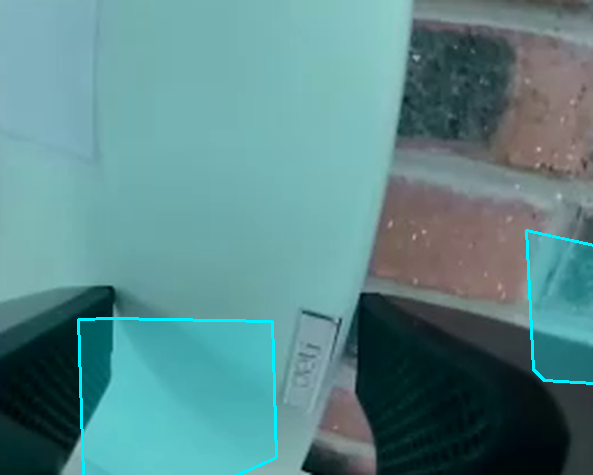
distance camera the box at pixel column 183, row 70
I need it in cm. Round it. approximately 7 cm
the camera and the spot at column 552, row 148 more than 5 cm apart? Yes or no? yes
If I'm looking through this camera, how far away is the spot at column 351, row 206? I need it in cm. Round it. approximately 7 cm
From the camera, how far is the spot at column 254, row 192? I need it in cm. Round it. approximately 8 cm
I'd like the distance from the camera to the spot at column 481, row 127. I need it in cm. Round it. approximately 12 cm
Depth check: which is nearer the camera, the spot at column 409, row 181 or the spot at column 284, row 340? the spot at column 284, row 340
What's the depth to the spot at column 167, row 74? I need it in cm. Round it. approximately 7 cm
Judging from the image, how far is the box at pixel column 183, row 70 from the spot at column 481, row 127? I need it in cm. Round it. approximately 10 cm
